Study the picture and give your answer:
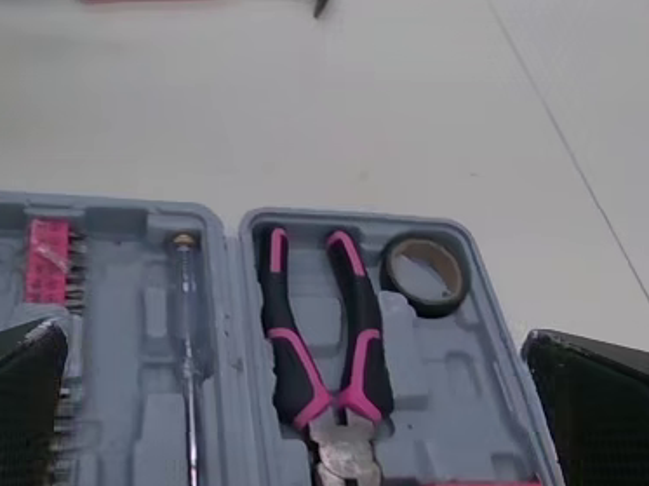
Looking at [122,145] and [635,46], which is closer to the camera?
[122,145]

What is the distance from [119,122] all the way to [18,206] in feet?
0.316

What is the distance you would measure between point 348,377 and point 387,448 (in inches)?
1.26

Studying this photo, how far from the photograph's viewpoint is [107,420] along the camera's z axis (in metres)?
0.247

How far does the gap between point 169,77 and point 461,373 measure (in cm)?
23.5

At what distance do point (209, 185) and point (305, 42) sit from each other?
0.505 ft

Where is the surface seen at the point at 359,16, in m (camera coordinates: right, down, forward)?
(0.023, -0.157, 0.492)

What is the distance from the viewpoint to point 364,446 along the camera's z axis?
0.258 meters

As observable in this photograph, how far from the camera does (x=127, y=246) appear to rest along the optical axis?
30.3 centimetres

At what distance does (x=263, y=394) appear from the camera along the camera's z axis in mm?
257

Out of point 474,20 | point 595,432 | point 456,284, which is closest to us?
point 595,432

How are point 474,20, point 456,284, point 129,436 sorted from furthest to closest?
1. point 474,20
2. point 456,284
3. point 129,436

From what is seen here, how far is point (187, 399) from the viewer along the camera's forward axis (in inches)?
9.93

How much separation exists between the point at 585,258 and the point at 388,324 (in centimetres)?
15.1

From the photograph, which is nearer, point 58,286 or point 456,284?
point 58,286

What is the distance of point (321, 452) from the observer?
9.96 inches

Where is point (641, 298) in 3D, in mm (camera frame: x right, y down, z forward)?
(171, 31, 386)

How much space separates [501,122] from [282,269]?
0.222 m

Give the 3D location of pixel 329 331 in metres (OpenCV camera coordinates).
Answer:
(0.002, 0.040, 0.299)

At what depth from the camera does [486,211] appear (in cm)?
39.5

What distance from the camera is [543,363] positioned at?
0.332ft

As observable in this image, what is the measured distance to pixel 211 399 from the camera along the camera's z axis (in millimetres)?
253

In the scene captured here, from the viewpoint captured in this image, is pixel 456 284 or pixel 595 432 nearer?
pixel 595 432
